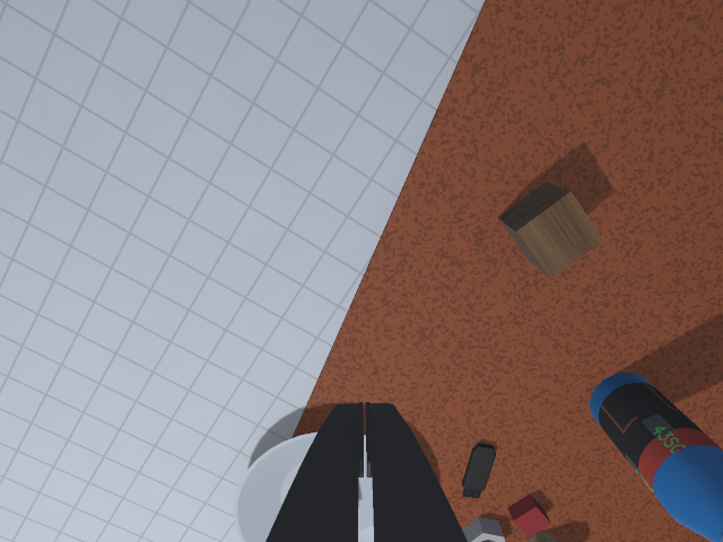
The distance of the block at (550,228) from the bottle at (664,451) is about 16 centimetres.
The distance of the plug at (478,470) from the point at (282,218) is about 25 centimetres.
The distance of the point at (107,142) from the nut at (484,531) is about 41 centimetres.
The distance of the point at (719,176) from the point at (696,17) is about 10 centimetres.
The distance of the point at (92,448) from the point at (408,31) is about 39 centimetres.
